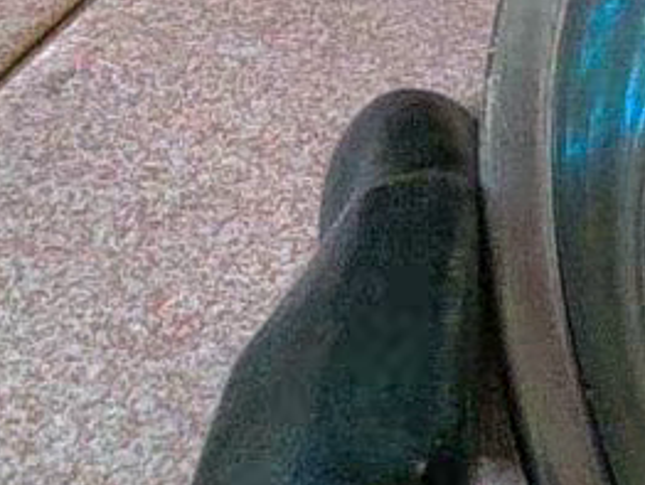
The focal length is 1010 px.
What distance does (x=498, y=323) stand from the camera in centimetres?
7.8

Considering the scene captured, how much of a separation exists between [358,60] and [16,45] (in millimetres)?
40

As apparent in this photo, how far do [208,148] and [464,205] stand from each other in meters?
0.046

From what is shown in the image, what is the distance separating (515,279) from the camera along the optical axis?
0.261 feet

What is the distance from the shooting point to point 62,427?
0.349ft

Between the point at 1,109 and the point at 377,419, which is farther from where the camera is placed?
the point at 1,109

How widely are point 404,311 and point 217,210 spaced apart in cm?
5.2

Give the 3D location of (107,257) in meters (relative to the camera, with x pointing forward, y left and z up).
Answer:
(0.114, 0.022, -0.001)

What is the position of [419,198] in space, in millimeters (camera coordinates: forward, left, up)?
(79, -8, 3)

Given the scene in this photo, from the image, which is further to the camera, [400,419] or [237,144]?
[237,144]

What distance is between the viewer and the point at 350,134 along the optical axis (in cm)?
9.8

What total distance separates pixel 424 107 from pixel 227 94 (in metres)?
0.035

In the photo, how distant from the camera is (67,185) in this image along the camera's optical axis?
0.383ft

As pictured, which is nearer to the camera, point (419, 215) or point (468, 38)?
point (419, 215)

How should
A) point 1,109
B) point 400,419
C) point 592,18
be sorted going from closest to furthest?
point 400,419 → point 592,18 → point 1,109

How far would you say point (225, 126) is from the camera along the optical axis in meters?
0.120

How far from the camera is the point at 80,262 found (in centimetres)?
11.3

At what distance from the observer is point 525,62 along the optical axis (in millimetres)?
91

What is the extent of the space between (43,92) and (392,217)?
0.197 ft

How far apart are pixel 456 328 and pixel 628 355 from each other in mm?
24

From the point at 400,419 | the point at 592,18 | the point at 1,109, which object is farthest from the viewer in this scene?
the point at 1,109

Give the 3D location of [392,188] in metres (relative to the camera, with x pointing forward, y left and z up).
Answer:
(0.081, -0.006, 0.004)

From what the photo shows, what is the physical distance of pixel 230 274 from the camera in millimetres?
113
